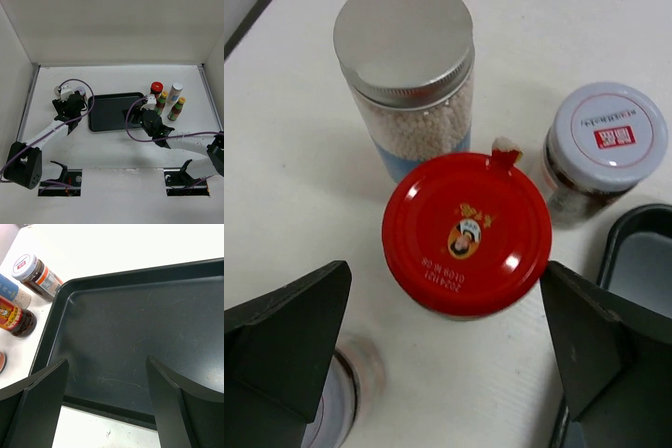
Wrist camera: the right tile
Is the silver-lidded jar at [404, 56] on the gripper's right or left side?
left
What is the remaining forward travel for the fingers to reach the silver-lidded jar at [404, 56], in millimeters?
approx. 58 mm
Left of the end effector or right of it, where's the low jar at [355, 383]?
left
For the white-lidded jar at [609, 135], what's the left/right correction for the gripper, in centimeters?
8.7 cm to the right
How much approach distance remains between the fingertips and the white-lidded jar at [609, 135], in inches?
approx. 3.1 in
